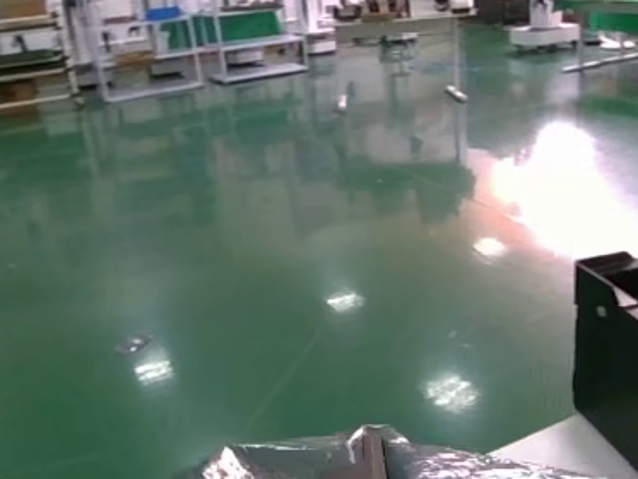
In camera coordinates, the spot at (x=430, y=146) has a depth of 13.1 feet.
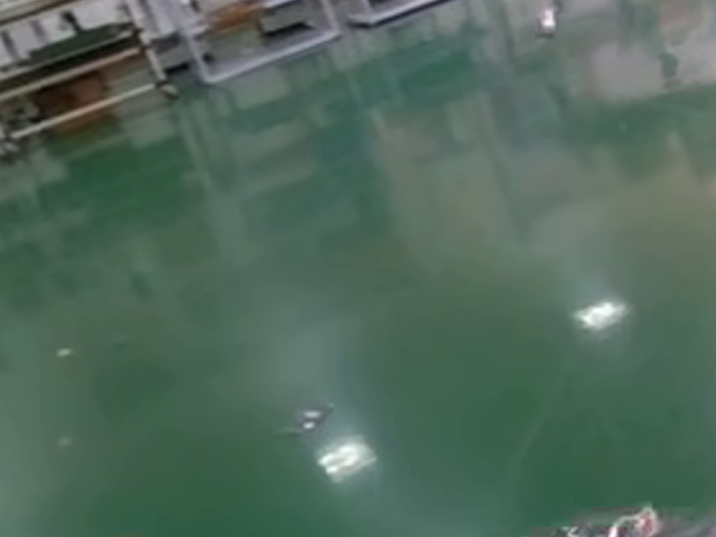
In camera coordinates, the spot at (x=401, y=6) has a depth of 21.0 feet.
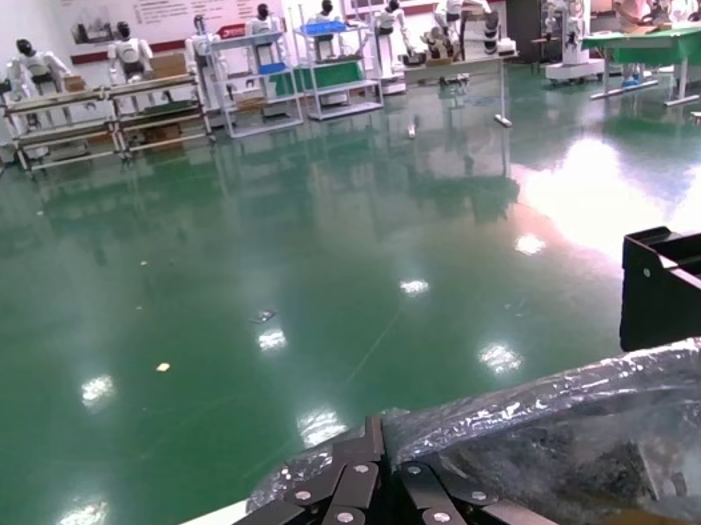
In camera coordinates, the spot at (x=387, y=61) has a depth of 21.8 feet.
